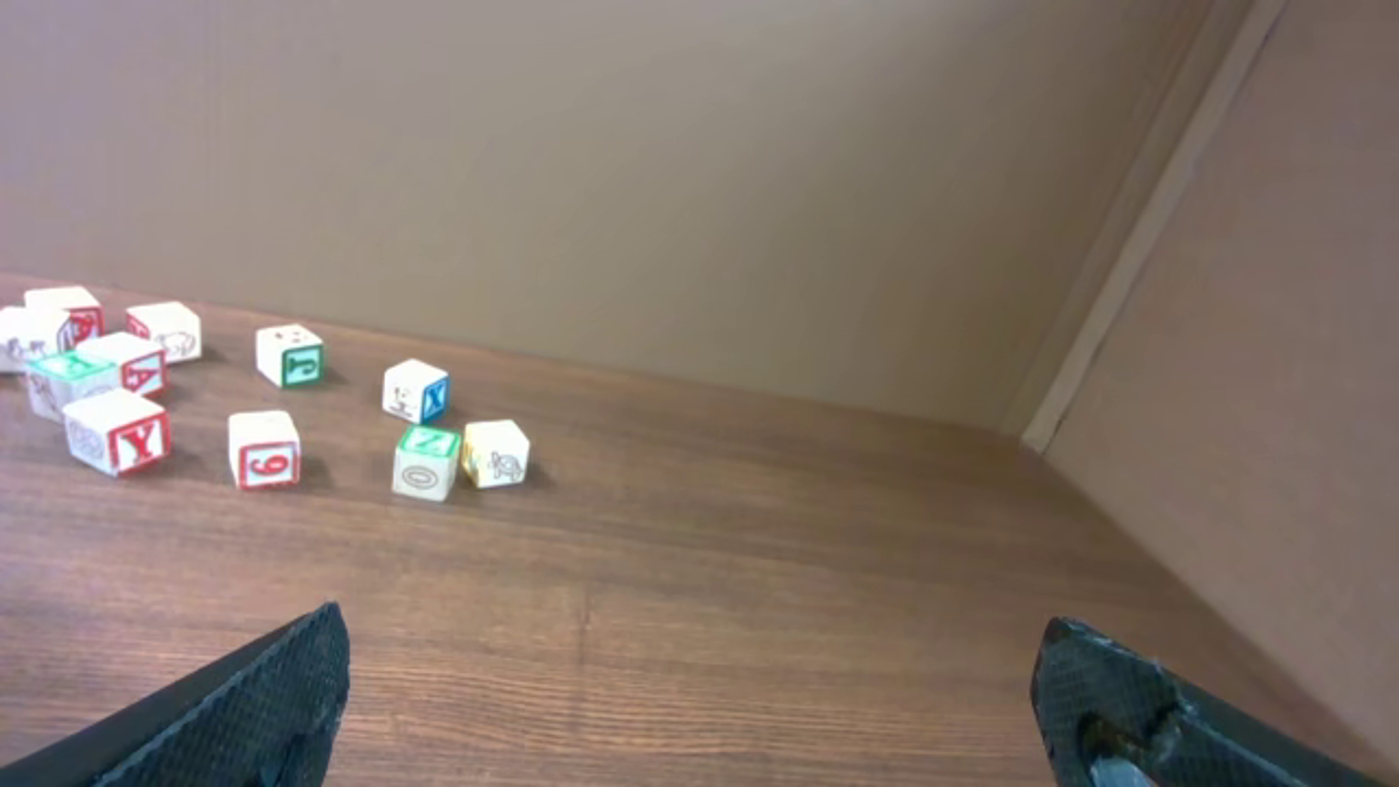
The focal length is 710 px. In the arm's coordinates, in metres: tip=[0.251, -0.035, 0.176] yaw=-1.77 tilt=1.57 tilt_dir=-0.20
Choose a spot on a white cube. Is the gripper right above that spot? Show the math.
White cube: pixel (497, 444)
Going straight down, the gripper lands: below the picture
Error right in the picture ≈ -0.083 m
Error up in the picture ≈ 0.303 m
Picture right, in the arm's axes = (cos(yaw), sin(yaw)) = (cos(-1.77), sin(-1.77)) = (-0.198, -0.980)
Picture up, in the arm's axes = (-sin(yaw), cos(yaw)) = (0.980, -0.198)
Move = error right * picture right + error up * picture up = -0.083 * (-0.198, -0.980) + 0.303 * (0.980, -0.198) = (0.313, 0.021) m
Goal = tip + move = (0.251, -0.035) + (0.313, 0.021) = (0.564, -0.014) m
Distance to move = sqrt(0.313^2 + 0.021^2) = 0.314 m
Lined up (within 0.02 m)? 0.314 >= 0.02, so no
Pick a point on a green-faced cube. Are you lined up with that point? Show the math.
Green-faced cube: pixel (429, 447)
Going straight down, the gripper lands: below the picture
Error right in the picture ≈ -0.116 m
Error up in the picture ≈ 0.281 m
Picture right, in the arm's axes = (cos(yaw), sin(yaw)) = (cos(-1.77), sin(-1.77)) = (-0.198, -0.980)
Picture up, in the arm's axes = (-sin(yaw), cos(yaw)) = (0.980, -0.198)
Move = error right * picture right + error up * picture up = -0.116 * (-0.198, -0.980) + 0.281 * (0.980, -0.198) = (0.298, 0.058) m
Goal = tip + move = (0.251, -0.035) + (0.298, 0.058) = (0.549, 0.023) m
Distance to move = sqrt(0.298^2 + 0.058^2) = 0.304 m
Lined up (within 0.02 m)? 0.304 >= 0.02, so no
